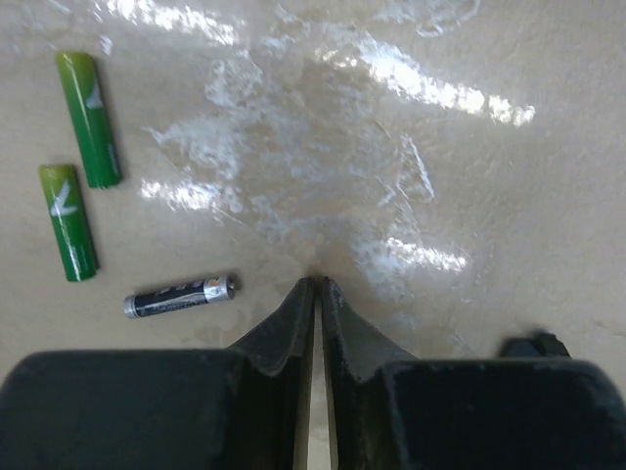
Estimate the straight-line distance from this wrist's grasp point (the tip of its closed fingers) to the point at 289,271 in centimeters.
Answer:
1.2

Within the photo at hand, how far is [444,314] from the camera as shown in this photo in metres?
0.156

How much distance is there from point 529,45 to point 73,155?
0.160 m

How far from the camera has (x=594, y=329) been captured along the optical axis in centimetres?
15.7

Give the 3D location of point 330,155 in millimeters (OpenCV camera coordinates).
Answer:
(3, -30, 136)

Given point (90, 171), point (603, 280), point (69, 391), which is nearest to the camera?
point (69, 391)

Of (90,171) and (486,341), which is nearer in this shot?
(90,171)

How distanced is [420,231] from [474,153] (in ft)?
0.110

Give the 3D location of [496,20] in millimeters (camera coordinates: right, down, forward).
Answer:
(56, -70, 121)

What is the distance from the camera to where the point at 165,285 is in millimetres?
153

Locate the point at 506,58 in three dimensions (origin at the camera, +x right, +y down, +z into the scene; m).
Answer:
(0.061, -0.060, 0.124)

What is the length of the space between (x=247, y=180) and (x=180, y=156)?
0.025 m

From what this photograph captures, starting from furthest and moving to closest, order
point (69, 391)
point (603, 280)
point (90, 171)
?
1. point (603, 280)
2. point (90, 171)
3. point (69, 391)

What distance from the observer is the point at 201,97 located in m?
0.130

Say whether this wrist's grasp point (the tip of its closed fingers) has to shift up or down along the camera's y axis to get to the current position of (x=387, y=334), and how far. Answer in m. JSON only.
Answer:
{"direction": "down", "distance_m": 0.021}

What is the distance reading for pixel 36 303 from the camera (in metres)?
0.156

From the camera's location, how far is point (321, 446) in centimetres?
18.0

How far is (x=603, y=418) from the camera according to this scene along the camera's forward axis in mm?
31

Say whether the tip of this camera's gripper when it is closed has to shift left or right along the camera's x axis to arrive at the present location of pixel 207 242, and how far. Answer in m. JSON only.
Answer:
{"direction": "left", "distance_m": 0.042}

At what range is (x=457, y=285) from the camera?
0.151 metres

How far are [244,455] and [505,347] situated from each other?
14.5 cm

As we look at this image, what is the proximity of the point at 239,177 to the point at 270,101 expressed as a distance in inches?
1.13

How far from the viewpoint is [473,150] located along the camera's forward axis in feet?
0.440

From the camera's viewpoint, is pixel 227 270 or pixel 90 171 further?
pixel 227 270

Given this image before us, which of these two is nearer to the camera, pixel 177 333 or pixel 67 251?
pixel 67 251

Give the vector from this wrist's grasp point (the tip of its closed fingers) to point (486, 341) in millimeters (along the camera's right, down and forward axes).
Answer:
(70, 24, 10)

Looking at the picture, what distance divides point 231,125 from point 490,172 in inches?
3.65
